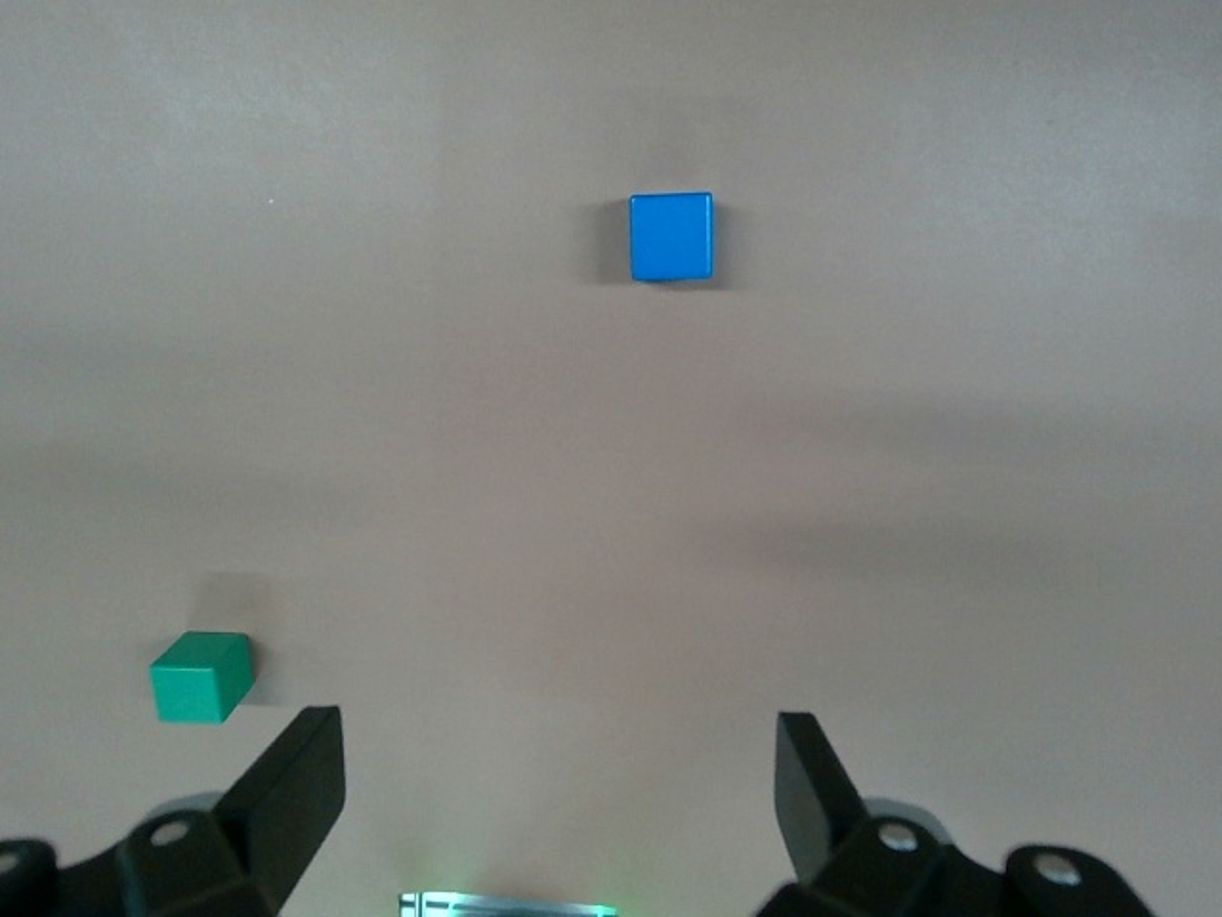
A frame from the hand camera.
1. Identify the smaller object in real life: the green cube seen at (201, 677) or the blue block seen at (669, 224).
The blue block.
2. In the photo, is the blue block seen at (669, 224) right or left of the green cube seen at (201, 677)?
Right.
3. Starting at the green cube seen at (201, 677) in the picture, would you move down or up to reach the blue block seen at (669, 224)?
Up.
